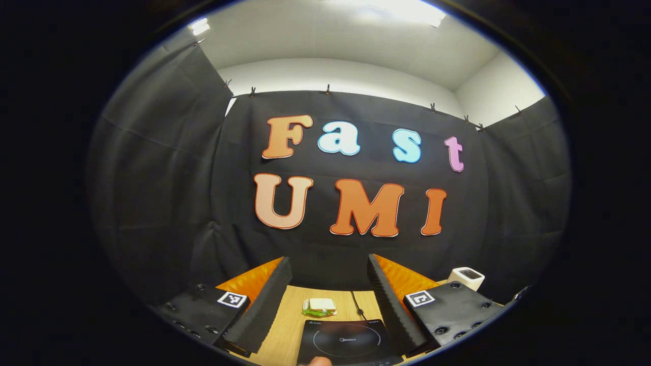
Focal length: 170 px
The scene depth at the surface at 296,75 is 137 centimetres.
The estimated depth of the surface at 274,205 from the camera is 80 centimetres.
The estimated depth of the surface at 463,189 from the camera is 72 centimetres.
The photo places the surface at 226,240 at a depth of 74 centimetres.
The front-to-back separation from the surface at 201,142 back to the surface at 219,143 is 14 centimetres.
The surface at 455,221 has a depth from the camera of 68 centimetres.
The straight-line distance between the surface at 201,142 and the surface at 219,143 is 15 centimetres.
